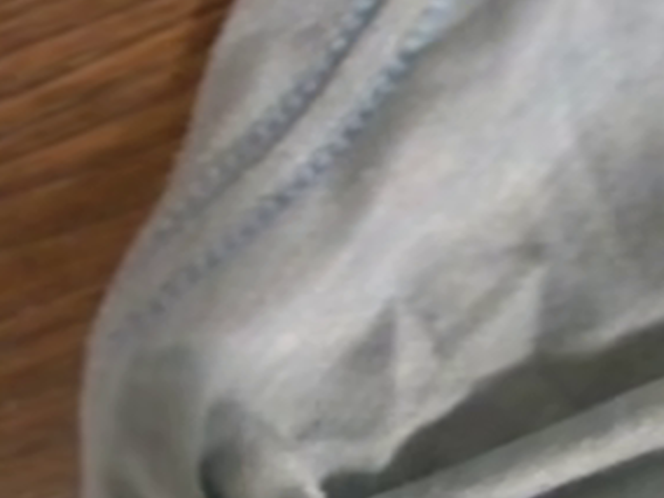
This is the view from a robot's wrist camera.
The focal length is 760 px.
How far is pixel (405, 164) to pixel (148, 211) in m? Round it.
around 0.03 m
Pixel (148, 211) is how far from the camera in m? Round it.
around 0.09 m
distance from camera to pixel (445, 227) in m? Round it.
around 0.09 m
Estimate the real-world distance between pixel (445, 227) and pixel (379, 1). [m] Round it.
around 0.03 m
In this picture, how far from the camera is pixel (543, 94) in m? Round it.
around 0.09 m
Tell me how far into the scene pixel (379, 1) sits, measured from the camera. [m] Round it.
around 0.09 m
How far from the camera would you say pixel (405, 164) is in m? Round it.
around 0.09 m
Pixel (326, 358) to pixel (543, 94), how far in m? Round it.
around 0.04 m
